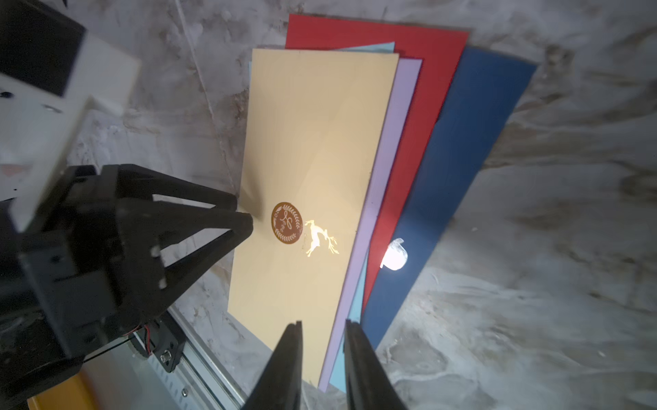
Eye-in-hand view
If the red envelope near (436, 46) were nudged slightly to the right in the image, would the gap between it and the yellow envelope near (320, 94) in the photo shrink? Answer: No.
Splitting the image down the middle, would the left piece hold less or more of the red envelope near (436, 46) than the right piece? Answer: Less.
